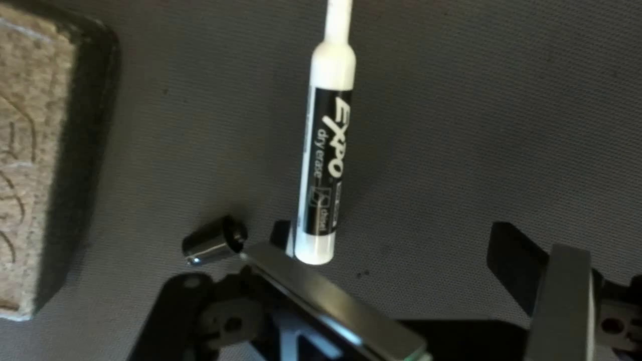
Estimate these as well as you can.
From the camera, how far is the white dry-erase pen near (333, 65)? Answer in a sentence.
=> Relative to the camera, the white dry-erase pen near (333, 65) sits at a depth of 13.9cm.
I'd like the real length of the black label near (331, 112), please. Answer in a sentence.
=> The maximum extent of the black label near (331, 112) is roughly 6.3cm.
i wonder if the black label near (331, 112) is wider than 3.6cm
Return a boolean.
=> False
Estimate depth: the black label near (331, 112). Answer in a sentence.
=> The range from the camera to the black label near (331, 112) is 14.4cm.
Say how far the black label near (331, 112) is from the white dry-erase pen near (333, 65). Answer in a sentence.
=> Measured point to point, the black label near (331, 112) and the white dry-erase pen near (333, 65) are 1.7cm apart.
